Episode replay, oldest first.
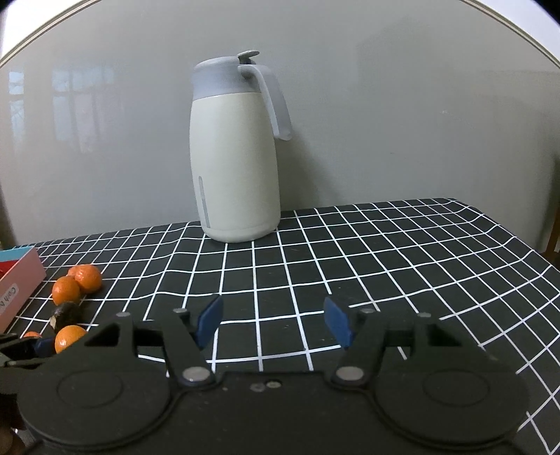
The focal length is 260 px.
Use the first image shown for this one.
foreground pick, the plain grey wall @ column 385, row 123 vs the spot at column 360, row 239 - the spot at column 360, row 239
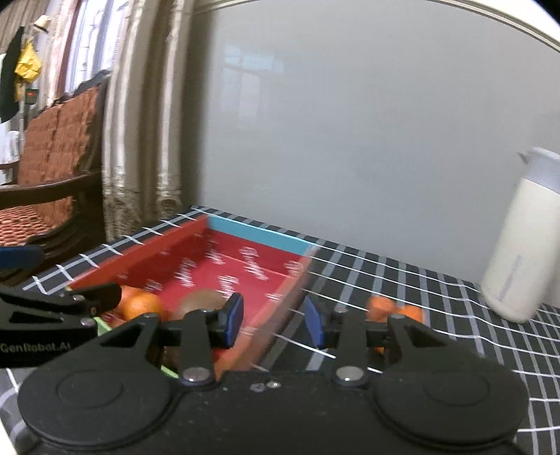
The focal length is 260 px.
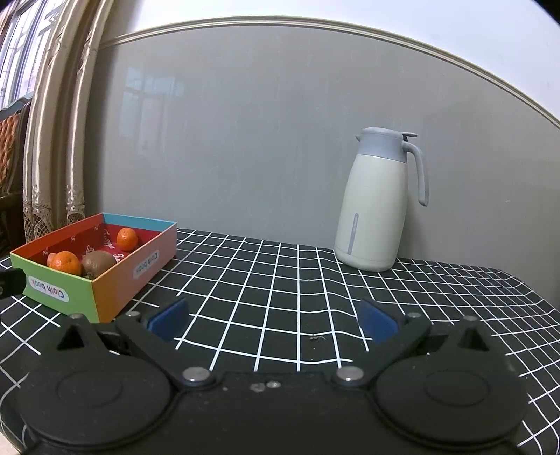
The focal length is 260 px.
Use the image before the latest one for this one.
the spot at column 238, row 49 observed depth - 0.484 meters
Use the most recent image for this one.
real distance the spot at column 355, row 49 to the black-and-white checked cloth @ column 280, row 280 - 0.544 meters
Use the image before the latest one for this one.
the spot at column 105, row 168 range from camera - 0.544 meters
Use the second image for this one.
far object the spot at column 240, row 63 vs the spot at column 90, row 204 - the spot at column 90, row 204
